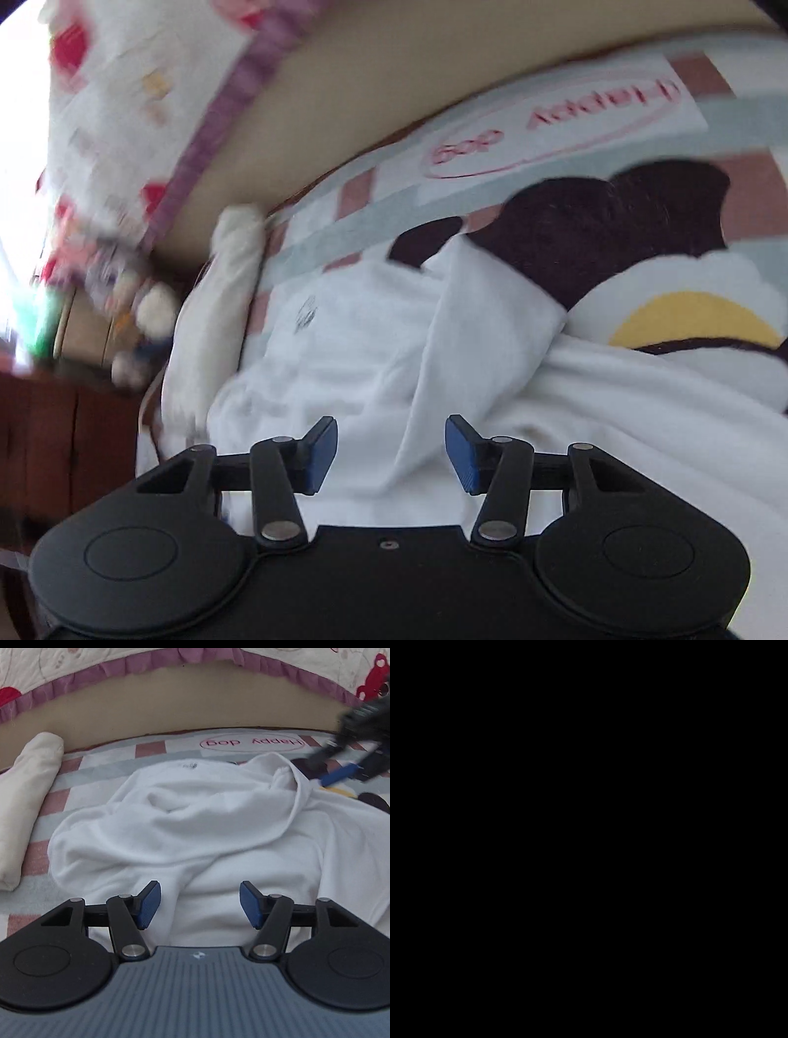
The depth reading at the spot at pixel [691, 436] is 5.7 inches.
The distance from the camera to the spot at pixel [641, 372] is 6.9 inches.
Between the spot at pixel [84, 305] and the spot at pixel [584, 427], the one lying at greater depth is the spot at pixel [84, 305].
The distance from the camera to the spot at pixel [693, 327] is 6.2 inches.
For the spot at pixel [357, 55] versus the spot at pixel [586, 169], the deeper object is the spot at pixel [357, 55].
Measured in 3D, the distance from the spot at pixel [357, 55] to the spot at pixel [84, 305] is 39.4 inches.
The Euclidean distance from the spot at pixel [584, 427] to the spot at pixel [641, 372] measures 1.8 inches.
